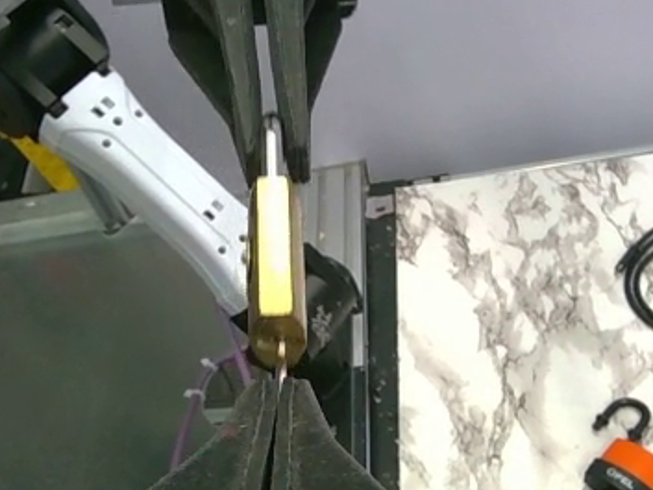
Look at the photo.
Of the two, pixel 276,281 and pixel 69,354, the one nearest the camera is pixel 276,281.
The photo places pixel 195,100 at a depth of 78.4 centimetres.
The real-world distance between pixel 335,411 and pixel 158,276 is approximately 27.9 centimetres.
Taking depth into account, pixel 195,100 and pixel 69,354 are 29.7 centimetres apart.
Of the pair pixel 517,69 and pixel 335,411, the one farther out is pixel 517,69.
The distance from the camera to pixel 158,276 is 78.6 centimetres.
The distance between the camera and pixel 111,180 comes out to 51.5 centimetres.
